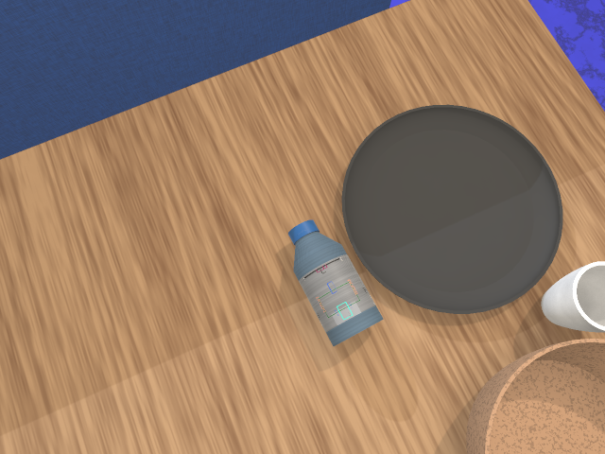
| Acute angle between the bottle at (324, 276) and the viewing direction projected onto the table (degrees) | 26 deg |
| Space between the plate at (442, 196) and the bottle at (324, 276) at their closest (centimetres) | 1.2 centimetres |
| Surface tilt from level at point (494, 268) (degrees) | 0 deg |
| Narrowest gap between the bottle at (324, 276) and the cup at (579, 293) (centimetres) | 16.3 centimetres |
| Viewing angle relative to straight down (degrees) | 16 deg |
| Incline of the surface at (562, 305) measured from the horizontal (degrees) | 85 deg |
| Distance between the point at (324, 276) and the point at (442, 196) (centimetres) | 17.4 centimetres |
